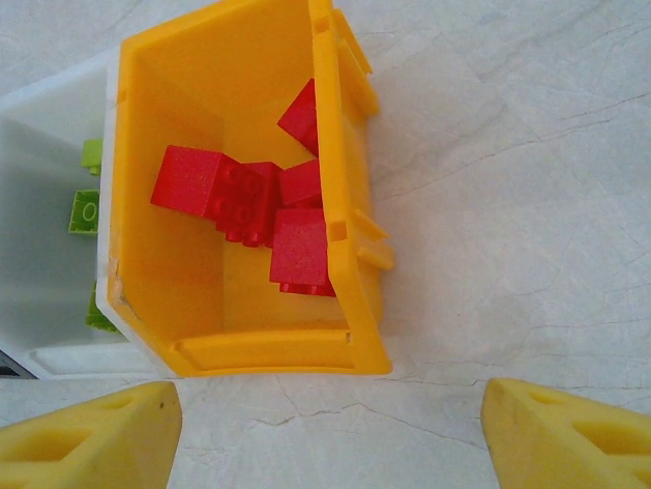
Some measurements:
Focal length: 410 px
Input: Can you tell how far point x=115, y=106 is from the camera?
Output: I'd estimate 8.4 in.
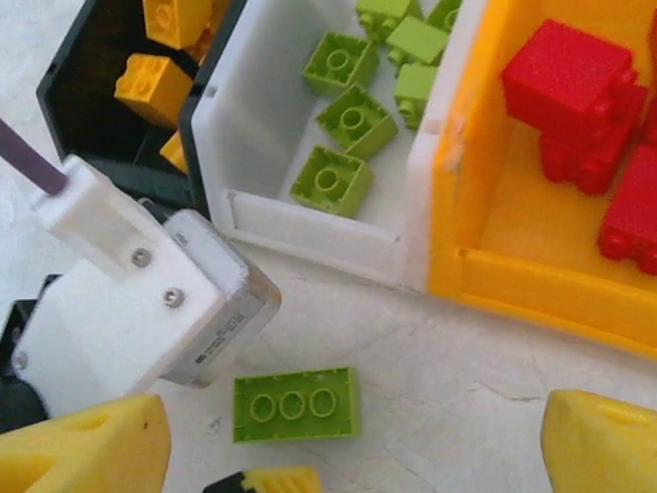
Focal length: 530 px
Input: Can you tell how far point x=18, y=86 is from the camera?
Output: I'd estimate 17.7 in.
